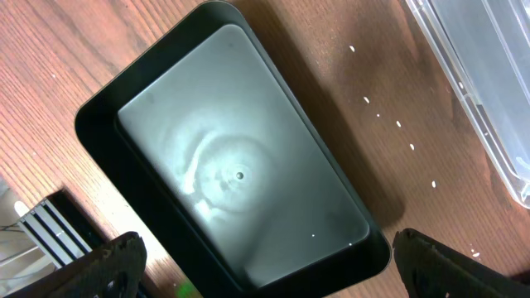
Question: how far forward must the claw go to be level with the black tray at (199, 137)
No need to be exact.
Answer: 0.18 meters.

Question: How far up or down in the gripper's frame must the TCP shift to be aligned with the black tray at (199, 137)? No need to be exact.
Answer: Down by 0.04 meters.

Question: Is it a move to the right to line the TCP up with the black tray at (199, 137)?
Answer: No.

